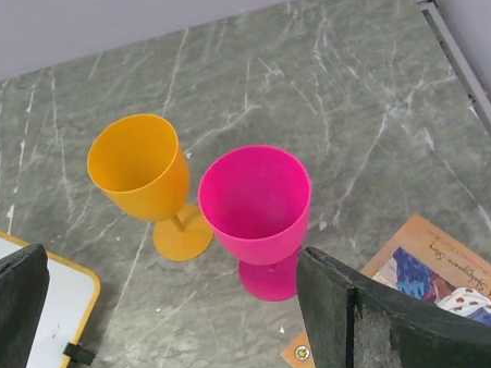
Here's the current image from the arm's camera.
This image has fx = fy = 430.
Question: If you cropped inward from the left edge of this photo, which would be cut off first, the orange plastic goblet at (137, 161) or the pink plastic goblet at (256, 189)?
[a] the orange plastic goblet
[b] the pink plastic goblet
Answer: [a] the orange plastic goblet

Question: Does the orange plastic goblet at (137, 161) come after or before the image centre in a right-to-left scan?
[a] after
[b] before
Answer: [a] after

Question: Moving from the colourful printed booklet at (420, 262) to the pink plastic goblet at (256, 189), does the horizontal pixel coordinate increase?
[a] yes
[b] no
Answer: [b] no

